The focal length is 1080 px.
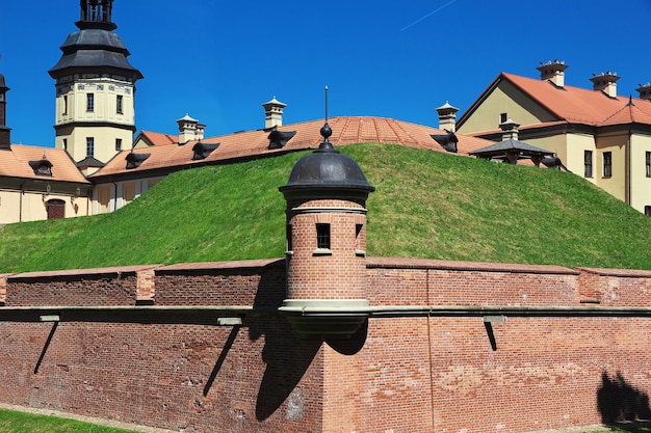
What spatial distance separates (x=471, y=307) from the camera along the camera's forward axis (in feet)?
70.9

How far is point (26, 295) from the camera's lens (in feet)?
89.1

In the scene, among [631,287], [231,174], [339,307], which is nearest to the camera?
[339,307]

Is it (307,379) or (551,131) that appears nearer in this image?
(307,379)

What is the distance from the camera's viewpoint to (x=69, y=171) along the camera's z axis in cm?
5684

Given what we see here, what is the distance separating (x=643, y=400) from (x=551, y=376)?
10.2 feet

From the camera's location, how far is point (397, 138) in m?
37.0

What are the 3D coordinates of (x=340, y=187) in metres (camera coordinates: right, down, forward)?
(0.27, -0.52, 19.31)

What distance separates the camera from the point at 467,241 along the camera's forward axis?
2638 cm

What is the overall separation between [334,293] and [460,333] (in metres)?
3.52

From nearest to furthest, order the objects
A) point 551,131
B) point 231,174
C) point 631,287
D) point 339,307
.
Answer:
point 339,307 → point 631,287 → point 231,174 → point 551,131

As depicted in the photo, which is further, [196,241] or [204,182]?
[204,182]

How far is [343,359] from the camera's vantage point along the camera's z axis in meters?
19.8

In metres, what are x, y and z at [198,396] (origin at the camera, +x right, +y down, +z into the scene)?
(-2.62, 3.70, 22.16)

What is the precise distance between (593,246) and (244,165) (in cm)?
1200

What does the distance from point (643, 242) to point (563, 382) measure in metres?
10.3

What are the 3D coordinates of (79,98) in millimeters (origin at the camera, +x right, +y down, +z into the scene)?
(-13955, -6727, 61094)

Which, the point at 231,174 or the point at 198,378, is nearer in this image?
the point at 198,378

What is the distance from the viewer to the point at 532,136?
50.8 m

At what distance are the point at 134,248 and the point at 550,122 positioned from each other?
25.9 metres

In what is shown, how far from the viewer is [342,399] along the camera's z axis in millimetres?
19625

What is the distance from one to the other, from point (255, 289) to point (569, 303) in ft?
23.9

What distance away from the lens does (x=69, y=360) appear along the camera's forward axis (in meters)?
25.6
